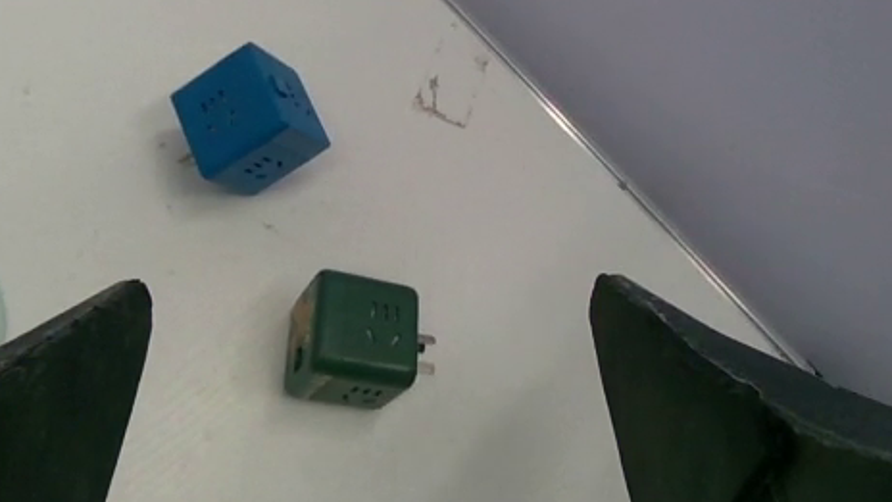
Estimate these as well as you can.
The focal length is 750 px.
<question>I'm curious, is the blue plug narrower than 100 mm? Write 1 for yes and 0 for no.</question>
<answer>1</answer>
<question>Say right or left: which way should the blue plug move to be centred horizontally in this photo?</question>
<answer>right</answer>
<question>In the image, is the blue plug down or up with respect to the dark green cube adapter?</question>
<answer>up</answer>
